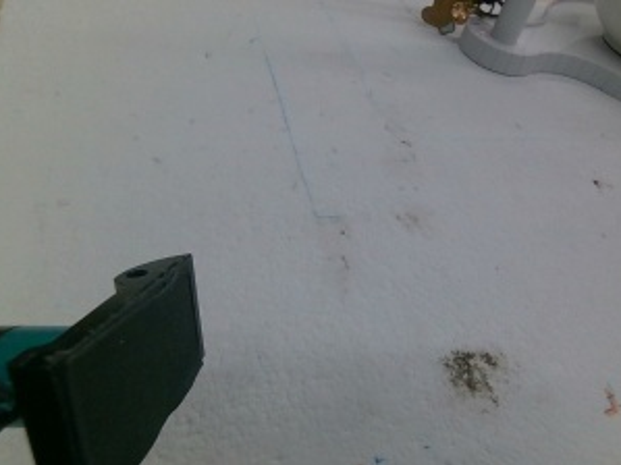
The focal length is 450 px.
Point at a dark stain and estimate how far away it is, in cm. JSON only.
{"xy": [472, 366], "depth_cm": 16.7}
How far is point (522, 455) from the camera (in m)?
0.151
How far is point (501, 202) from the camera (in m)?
0.231
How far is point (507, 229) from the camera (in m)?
0.219
